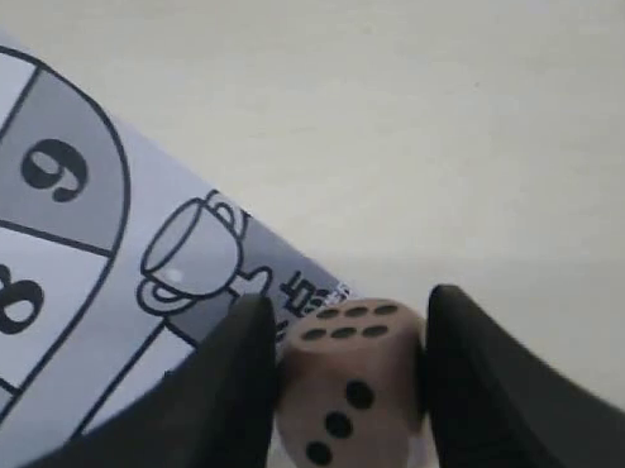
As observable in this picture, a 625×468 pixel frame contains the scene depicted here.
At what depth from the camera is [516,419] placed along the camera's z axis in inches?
2.86

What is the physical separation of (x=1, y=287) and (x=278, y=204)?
0.321 feet

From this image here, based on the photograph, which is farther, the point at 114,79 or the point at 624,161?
the point at 624,161

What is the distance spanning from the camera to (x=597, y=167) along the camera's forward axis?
246 millimetres

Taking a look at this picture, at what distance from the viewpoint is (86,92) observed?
22.3cm

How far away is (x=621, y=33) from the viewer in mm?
251

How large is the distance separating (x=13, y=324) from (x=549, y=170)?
0.204 metres

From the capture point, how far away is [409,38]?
0.239 m

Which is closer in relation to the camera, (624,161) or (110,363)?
(110,363)

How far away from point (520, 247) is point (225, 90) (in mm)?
127

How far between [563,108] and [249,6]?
0.130 metres

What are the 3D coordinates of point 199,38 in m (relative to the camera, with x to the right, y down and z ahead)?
(-0.042, -0.073, 0.229)

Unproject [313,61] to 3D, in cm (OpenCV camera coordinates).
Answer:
(0.0, -6.6, 23.4)

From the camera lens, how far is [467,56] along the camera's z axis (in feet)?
0.793

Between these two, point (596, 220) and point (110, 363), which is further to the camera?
point (596, 220)

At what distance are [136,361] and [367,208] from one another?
0.322 feet

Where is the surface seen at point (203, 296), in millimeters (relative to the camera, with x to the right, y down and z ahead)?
(-39, 22, 225)

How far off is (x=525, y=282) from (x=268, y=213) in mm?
101

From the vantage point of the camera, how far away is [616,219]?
0.805 ft

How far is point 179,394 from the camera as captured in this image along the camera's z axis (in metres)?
0.082

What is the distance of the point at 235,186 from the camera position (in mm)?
228
